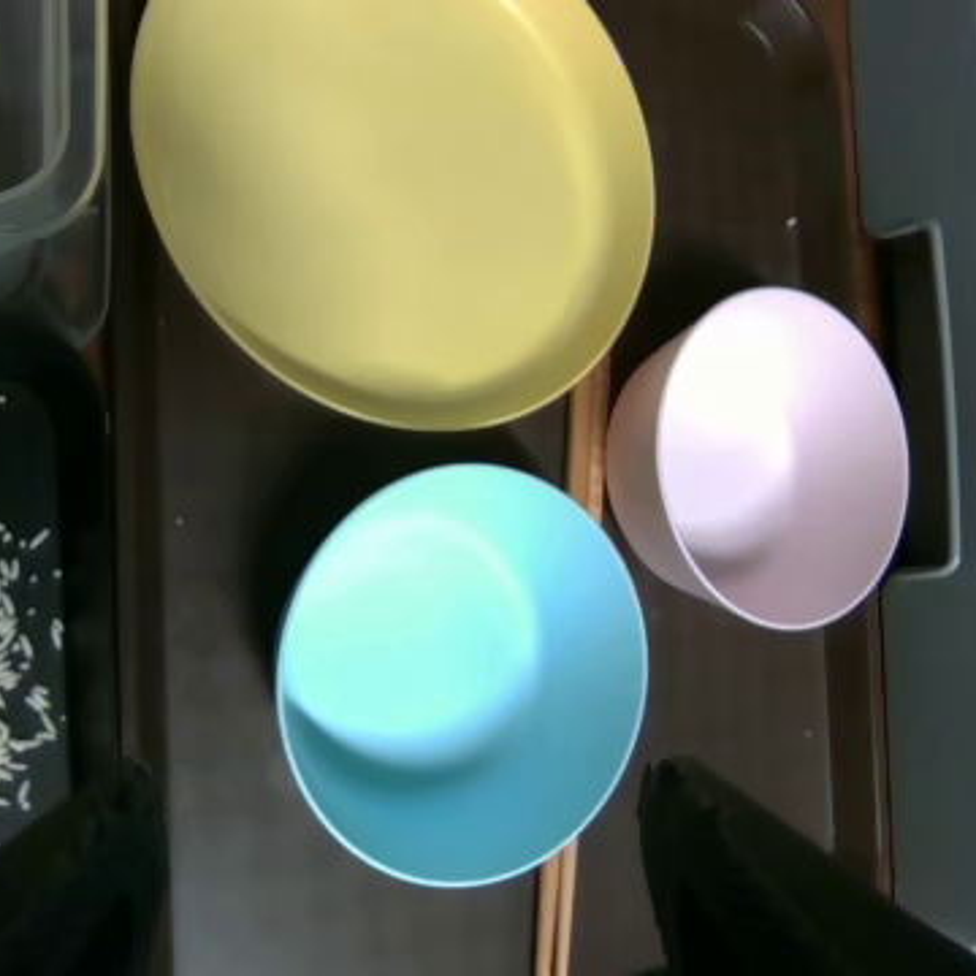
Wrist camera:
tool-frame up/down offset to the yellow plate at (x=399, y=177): Up by 35 millimeters
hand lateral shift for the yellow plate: Right by 1 millimeter
